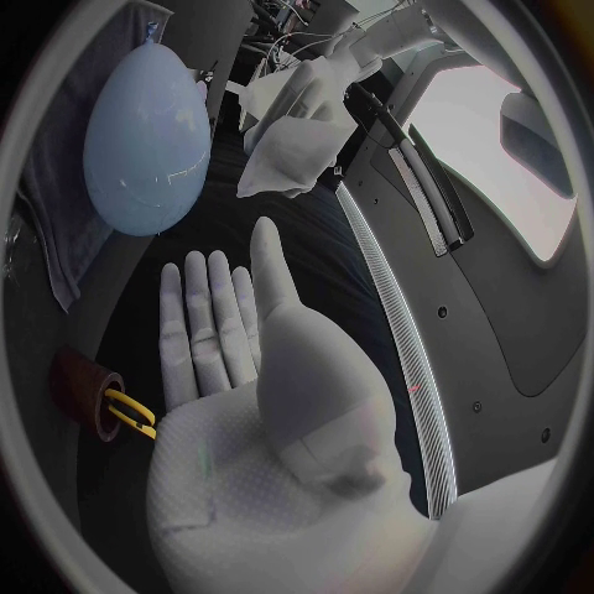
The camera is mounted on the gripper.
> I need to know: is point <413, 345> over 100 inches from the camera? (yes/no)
no
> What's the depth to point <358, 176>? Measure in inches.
86.3
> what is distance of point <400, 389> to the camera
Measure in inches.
39.6
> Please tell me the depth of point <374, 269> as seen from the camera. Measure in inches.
67.3
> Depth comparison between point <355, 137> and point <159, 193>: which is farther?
point <355, 137>
